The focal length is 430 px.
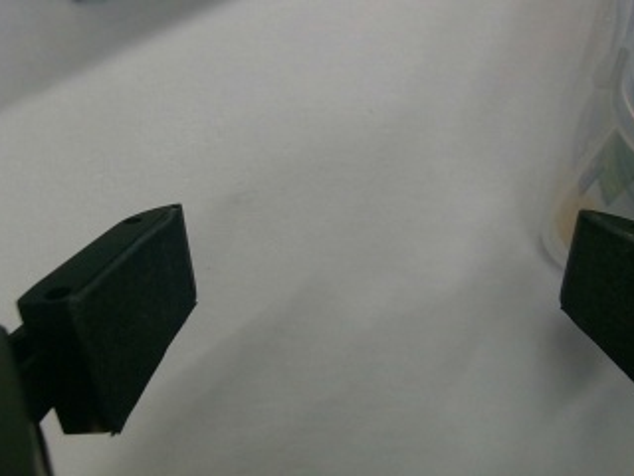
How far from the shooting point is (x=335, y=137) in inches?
6.07

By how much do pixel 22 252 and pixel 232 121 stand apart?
0.082m

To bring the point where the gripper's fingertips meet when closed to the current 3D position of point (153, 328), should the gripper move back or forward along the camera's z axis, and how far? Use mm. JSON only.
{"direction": "back", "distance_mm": 27}

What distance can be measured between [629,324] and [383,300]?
0.063m

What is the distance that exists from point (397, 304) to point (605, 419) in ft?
0.197

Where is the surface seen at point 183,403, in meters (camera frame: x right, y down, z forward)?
(-0.036, 0.044, 0.118)

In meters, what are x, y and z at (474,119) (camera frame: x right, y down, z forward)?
(0.057, -0.043, 0.152)

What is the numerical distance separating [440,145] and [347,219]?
0.044m

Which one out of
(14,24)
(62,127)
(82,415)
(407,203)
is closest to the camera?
(82,415)

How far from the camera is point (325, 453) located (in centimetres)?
10.8

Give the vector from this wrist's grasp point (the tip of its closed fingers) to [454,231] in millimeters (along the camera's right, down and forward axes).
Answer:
(25, -4, 22)

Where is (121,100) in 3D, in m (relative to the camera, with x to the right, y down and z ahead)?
(-0.076, -0.054, 0.174)

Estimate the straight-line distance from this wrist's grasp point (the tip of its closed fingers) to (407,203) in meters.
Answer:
0.033

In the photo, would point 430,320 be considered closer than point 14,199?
Yes

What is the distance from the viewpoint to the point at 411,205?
138 mm

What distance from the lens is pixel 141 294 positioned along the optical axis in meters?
0.080

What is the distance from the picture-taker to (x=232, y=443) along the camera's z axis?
0.112 meters

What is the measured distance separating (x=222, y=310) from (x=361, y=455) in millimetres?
56

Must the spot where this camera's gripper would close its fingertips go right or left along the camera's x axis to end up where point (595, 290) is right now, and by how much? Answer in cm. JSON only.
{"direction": "right", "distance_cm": 3.7}

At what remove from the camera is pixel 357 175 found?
14.6 cm

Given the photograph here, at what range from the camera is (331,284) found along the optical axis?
0.422 feet

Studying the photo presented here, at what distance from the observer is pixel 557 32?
16.8 cm

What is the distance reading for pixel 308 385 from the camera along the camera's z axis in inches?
4.57

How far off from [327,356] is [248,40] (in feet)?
0.444

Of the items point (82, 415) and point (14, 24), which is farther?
point (14, 24)

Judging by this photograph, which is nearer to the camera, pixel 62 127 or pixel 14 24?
pixel 62 127

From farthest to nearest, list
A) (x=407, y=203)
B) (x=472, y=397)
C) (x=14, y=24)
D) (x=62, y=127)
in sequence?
1. (x=14, y=24)
2. (x=62, y=127)
3. (x=407, y=203)
4. (x=472, y=397)
